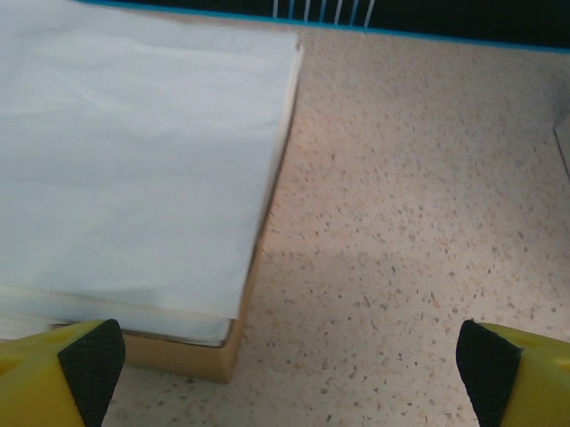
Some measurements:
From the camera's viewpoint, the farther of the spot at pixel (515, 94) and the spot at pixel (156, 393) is the spot at pixel (515, 94).
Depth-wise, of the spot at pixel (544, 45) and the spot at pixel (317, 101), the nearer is the spot at pixel (317, 101).
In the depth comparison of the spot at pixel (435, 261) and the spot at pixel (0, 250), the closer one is the spot at pixel (0, 250).
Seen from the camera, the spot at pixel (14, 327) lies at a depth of 13.3 centimeters.
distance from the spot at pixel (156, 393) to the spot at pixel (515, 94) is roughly 39.4 centimeters
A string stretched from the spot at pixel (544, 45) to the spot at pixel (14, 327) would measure 60.1 centimeters.
